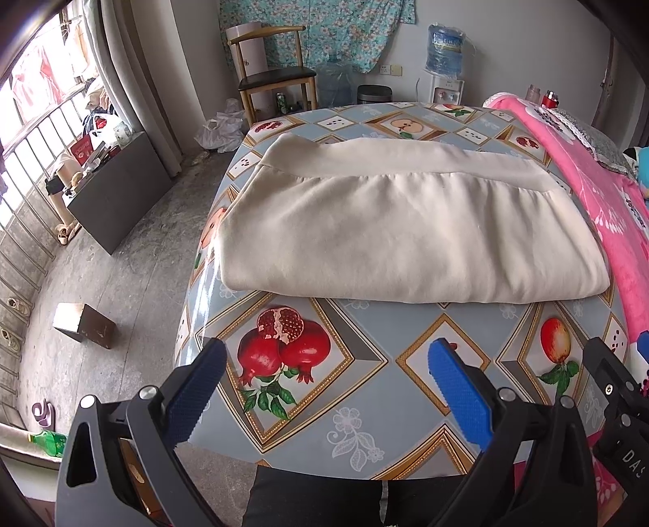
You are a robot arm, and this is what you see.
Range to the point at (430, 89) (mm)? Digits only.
1282
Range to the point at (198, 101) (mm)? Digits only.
1102
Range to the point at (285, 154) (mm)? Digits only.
309
